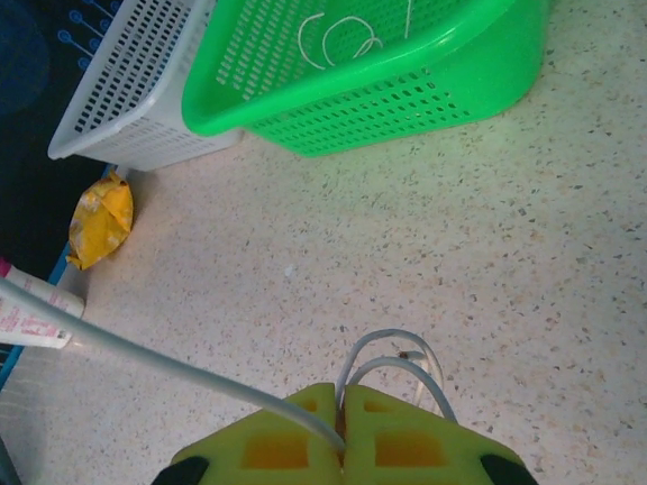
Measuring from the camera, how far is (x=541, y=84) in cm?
24.9

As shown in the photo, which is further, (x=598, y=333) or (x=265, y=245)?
(x=265, y=245)

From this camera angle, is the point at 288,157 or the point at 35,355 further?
the point at 35,355

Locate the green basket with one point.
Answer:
(425,73)

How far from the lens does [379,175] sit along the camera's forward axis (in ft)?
0.999

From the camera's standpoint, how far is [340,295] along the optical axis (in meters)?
0.282

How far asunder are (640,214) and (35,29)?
2.557 feet

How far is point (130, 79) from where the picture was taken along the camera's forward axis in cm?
57.8

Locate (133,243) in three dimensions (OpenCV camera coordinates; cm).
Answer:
(-22.2, 0.1, 51.7)

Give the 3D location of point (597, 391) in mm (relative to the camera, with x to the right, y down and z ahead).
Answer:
(111, 61, 174)

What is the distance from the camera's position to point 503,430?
0.190 metres

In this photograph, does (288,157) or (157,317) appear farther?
(157,317)

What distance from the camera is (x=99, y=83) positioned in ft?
1.818

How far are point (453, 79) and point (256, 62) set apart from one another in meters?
0.202

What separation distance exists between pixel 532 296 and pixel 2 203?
0.715m

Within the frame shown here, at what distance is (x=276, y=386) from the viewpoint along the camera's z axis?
0.285 m

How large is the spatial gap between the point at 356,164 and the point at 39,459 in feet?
1.430

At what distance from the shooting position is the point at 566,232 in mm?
208
